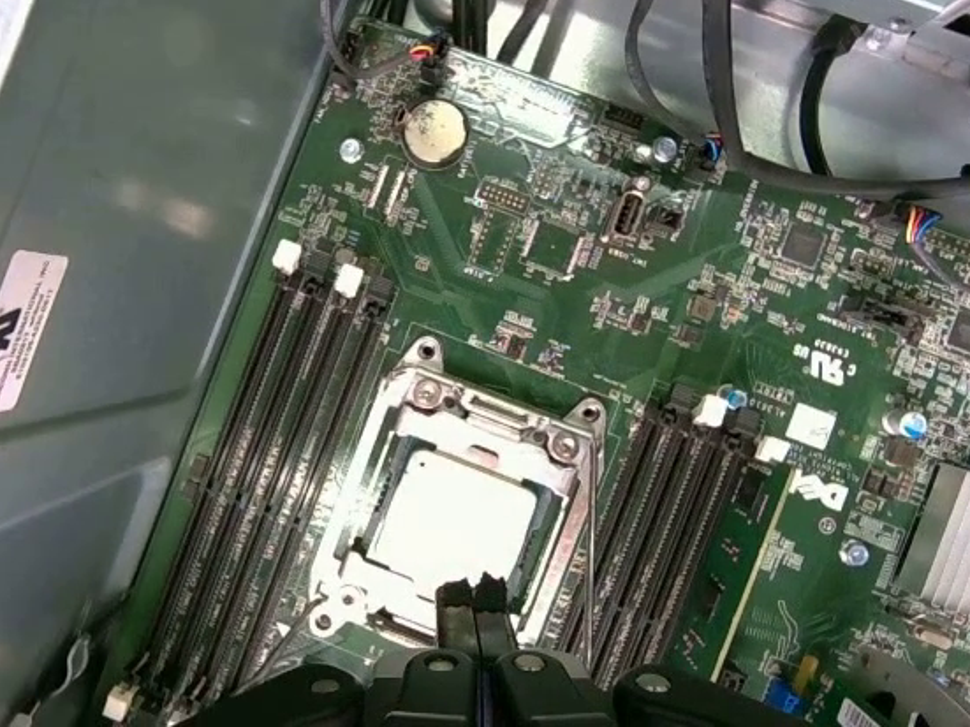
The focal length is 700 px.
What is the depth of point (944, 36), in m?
0.228
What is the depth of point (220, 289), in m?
0.216
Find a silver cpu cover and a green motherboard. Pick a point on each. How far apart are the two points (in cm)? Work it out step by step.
Silver cpu cover: pixel (467, 484), depth ≈ 21.7 cm
Green motherboard: pixel (754, 331), depth ≈ 22.2 cm
Offset in the image plane ≈ 10.4 cm
Depth offset = 22.2 − 21.7 = 0.5 cm
Total distance = √(offset in the image plane² + depth offset²) = √(10.4² + 0.5²) = 10.4 cm
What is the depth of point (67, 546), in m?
0.182
